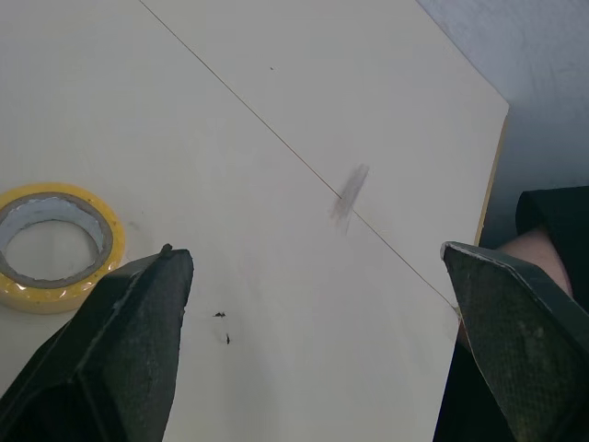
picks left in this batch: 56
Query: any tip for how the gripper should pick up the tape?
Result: Grip it across the outer rim, or put one finger through the hole and pinch the ring wall.
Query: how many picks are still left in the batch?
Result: 56 picks
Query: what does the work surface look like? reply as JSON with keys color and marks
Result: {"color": "white", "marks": "a thin dark diagonal line, a greyish smudge and a few small dark specks"}
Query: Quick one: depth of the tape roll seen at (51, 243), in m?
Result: 0.148 m from the camera.
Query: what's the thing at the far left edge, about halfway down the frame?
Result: It's a roll of yellow tape lying flat.
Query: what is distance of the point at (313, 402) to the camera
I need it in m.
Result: It's about 0.175 m away.
